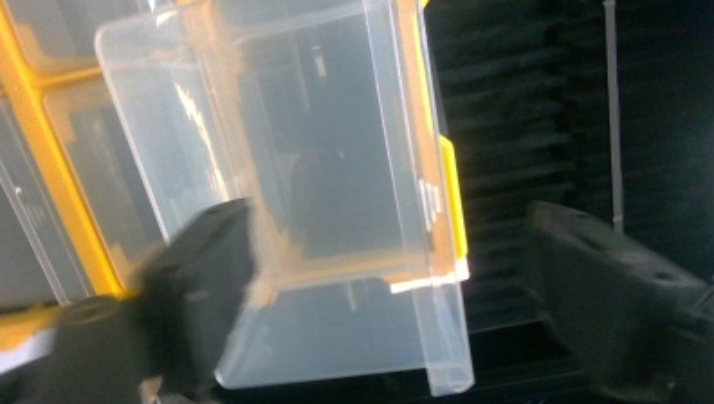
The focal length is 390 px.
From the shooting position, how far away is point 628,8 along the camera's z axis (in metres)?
1.831

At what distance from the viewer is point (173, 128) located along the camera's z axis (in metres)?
0.187

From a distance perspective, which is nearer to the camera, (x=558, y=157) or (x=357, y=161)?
(x=357, y=161)

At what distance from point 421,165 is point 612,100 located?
2.197 m

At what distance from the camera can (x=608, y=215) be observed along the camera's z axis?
2098mm

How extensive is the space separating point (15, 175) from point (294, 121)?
145 mm

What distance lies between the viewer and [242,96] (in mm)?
193

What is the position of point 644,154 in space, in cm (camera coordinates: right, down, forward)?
(146.7, -24.4, 201.5)

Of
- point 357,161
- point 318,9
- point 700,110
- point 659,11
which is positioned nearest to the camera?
point 318,9

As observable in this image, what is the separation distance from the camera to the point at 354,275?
21.4cm

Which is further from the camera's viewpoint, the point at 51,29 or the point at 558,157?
the point at 558,157

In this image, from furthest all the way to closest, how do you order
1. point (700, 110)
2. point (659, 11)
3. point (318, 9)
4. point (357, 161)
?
point (700, 110) > point (659, 11) > point (357, 161) > point (318, 9)

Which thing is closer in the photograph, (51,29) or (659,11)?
(51,29)

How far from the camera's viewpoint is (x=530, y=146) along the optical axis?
1.994 meters

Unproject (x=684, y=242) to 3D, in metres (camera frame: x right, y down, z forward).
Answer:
(1.785, 0.221, 2.157)

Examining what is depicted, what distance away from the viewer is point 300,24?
0.598ft

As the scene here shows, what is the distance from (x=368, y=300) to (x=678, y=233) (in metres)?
2.596

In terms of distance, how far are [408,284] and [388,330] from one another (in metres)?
0.031

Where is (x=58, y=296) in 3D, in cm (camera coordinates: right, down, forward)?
(-16.8, 5.3, 21.5)

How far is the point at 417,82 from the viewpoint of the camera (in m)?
0.178

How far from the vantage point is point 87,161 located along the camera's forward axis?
201 mm

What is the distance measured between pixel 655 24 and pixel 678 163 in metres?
0.709

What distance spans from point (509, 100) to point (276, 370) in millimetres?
1990
